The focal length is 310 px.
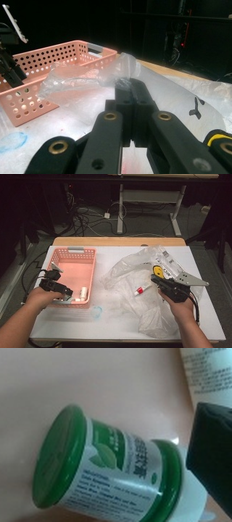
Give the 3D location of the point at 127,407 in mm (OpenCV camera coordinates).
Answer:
(4, -12, 142)

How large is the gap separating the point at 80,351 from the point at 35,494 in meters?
0.063

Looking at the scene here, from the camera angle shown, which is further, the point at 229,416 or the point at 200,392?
the point at 200,392

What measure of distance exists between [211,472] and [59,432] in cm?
5.2

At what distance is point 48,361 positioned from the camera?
0.125 meters

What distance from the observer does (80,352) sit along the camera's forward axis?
13.0 cm

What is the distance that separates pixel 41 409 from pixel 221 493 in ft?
0.244

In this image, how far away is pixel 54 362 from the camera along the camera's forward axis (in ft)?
0.413

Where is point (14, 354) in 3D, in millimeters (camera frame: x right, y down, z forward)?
(-41, -33, 119)

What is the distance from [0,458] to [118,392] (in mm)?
59

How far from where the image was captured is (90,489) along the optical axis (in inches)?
4.02

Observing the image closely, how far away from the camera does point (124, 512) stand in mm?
110

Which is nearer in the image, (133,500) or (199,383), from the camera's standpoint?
(133,500)

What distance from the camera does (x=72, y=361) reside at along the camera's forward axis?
5.08 inches

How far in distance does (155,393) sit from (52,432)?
54 millimetres

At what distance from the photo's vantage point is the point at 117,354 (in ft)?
0.451

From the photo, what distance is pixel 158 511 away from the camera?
0.363 feet

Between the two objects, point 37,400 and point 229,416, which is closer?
point 229,416

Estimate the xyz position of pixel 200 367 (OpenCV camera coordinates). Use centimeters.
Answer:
(3.3, -2.8, 13.3)

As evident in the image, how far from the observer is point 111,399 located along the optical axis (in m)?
0.139
